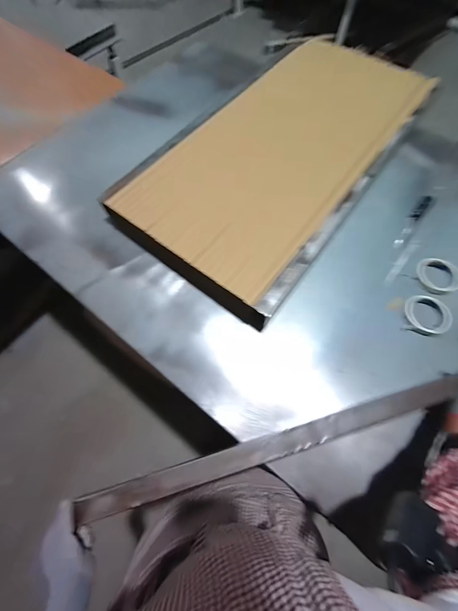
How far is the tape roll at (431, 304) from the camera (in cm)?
62.2
